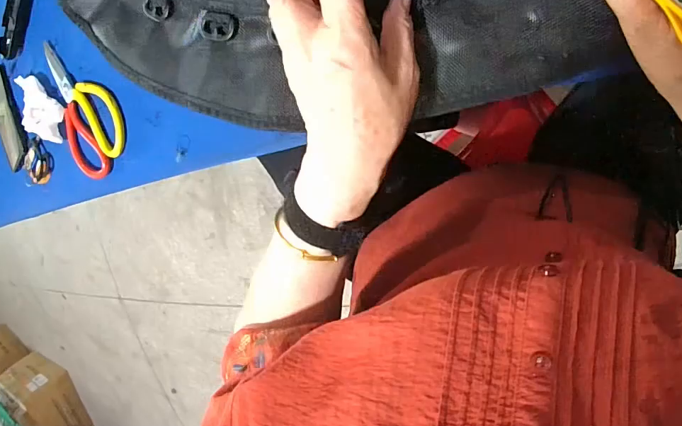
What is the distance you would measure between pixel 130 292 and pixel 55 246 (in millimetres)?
728

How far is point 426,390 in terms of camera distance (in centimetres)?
20.9

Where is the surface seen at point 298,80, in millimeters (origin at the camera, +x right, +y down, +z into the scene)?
(-29, -85, 274)

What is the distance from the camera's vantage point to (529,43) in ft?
0.89

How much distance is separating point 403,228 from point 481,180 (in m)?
0.09

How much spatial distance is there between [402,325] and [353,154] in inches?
4.38

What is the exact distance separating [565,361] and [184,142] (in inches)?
14.71

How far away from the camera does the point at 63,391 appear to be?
94.55 inches

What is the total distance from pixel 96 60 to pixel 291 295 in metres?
0.34

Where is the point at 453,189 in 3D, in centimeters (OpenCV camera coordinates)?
(11.1, -2.3, 42.4)

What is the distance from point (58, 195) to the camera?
521mm

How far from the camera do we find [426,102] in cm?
30.6

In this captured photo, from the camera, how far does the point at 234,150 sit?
393mm

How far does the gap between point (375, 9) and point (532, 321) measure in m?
0.24

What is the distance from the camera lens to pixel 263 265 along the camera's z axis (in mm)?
364

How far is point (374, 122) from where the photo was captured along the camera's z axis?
0.26 meters

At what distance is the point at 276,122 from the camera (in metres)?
0.36

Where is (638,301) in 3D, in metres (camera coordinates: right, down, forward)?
(0.159, 0.054, 0.194)
